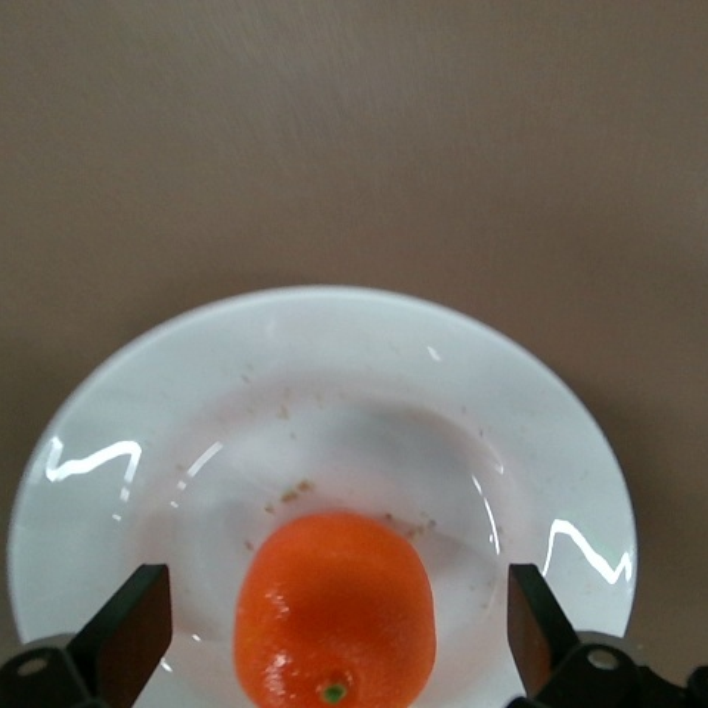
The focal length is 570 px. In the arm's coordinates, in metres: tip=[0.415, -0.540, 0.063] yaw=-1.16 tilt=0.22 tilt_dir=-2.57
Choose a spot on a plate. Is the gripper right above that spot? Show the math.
Plate: at (272, 406)
Spot straight below the gripper: (342, 522)
Gap right in the image ~ -0.026 m
Gap up in the image ~ 0.029 m
Image right, in the arm's axes = (cos(yaw), sin(yaw)) = (cos(-1.16), sin(-1.16)) = (0.399, -0.917)
Image up, in the arm's axes = (-sin(yaw), cos(yaw)) = (0.917, 0.399)
Move = gap right * image right + gap up * image up = -0.026 * (0.399, -0.917) + 0.029 * (0.917, 0.399) = (0.016, 0.035) m
Target = tip + move = (0.415, -0.540) + (0.016, 0.035) = (0.431, -0.505) m
Length of the move = sqrt(0.016**2 + 0.035**2) = 0.038 m
Lined up (within 0.02 m)? 0.038 >= 0.02, so no
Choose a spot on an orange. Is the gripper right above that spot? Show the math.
Orange: at (334, 627)
Spot straight below the gripper: (342, 522)
Gap right in the image ~ -0.003 m
Gap up in the image ~ -0.018 m
Image right, in the arm's axes = (cos(yaw), sin(yaw)) = (cos(-1.16), sin(-1.16)) = (0.399, -0.917)
Image up, in the arm's axes = (-sin(yaw), cos(yaw)) = (0.917, 0.399)
Move = gap right * image right + gap up * image up = -0.003 * (0.399, -0.917) + (-0.018) * (0.917, 0.399) = (-0.018, -0.004) m
Target = tip + move = (0.415, -0.540) + (-0.018, -0.004) = (0.397, -0.544) m
Length of the move = sqrt((-0.018)**2 + (-0.004)**2) = 0.018 m
Lined up (within 0.02 m)? 0.018 < 0.02, so yes
